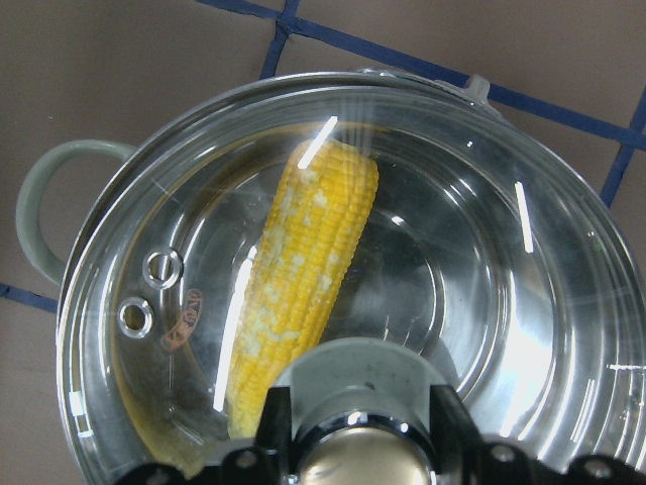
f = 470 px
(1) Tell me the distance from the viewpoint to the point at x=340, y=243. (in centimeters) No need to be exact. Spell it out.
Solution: Twenty-three centimetres
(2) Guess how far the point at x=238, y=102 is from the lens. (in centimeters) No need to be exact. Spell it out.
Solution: Eighteen centimetres
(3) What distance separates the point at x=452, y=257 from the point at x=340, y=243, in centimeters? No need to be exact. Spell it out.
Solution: Eight centimetres
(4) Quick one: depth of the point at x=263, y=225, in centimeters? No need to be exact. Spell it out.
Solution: Twenty-six centimetres
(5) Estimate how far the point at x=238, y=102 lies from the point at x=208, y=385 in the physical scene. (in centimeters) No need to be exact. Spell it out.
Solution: Seventeen centimetres
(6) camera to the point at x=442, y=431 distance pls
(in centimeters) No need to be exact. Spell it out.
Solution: Fourteen centimetres
